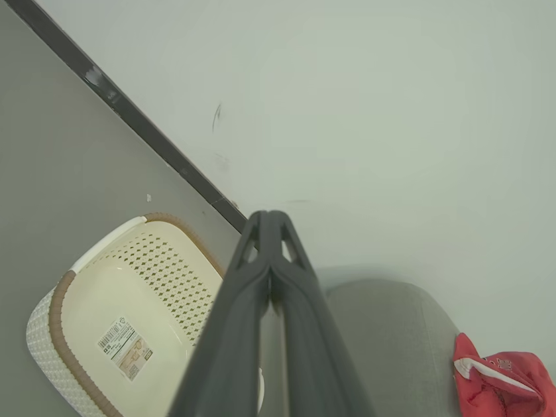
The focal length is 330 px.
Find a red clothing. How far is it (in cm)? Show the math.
Location: (505, 386)
Endpoints: (455, 377), (549, 377)
Span in the image = 549 - 455 = 94 px
True span ~ 14.0 cm
Depth = focal length * true span / span in the image = 330 * 14.0 / 94 = 49.1 cm
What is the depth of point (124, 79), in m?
0.607
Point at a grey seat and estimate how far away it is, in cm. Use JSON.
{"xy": [399, 331], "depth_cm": 63.1}
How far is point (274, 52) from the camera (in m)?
0.530
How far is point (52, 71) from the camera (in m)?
0.567
